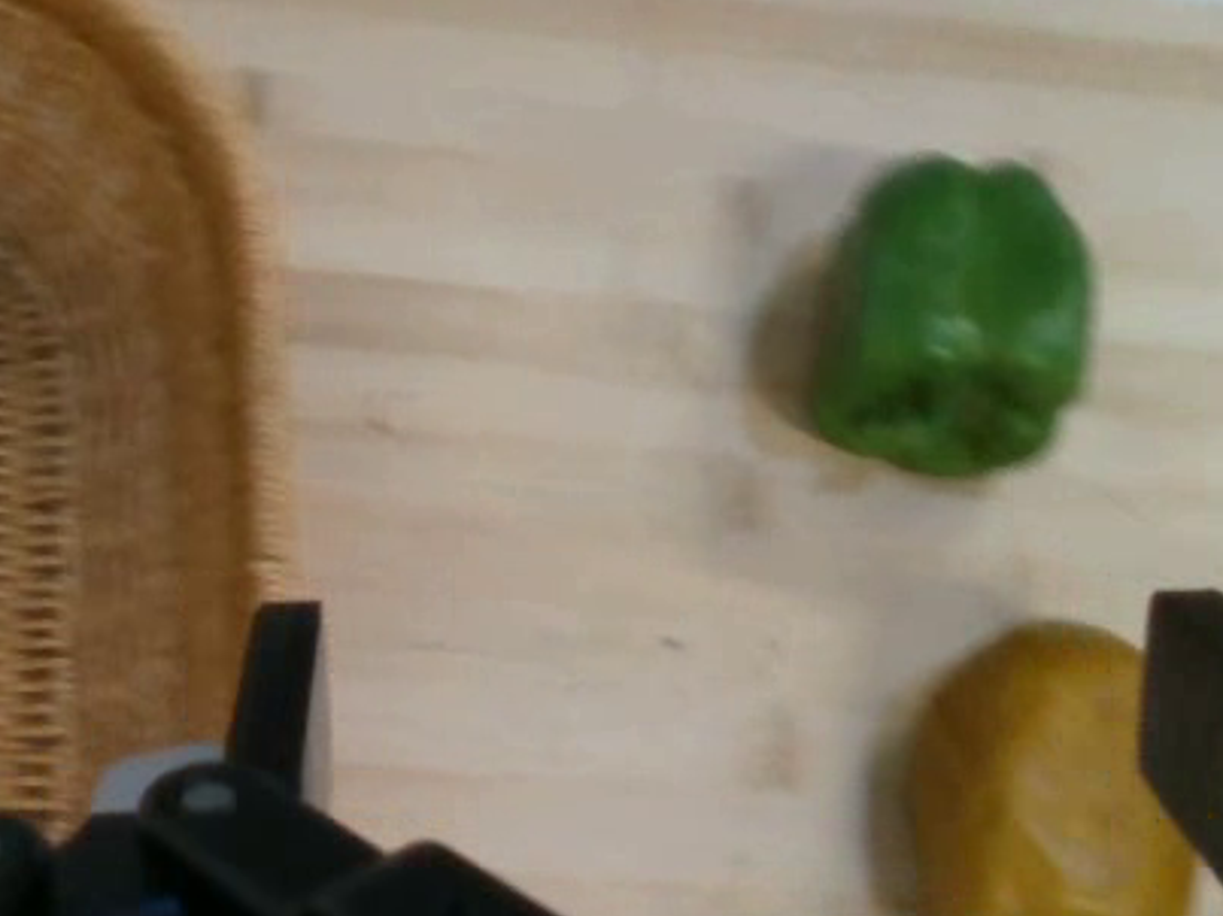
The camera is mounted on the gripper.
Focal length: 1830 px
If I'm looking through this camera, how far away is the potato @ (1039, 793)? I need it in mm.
roughly 428 millimetres
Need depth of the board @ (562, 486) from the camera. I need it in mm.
roughly 507 millimetres
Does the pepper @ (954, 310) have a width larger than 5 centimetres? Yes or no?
yes
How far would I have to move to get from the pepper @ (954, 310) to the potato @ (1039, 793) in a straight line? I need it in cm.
roughly 12.3 centimetres
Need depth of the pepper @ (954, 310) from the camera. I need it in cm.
roughly 47.7 centimetres
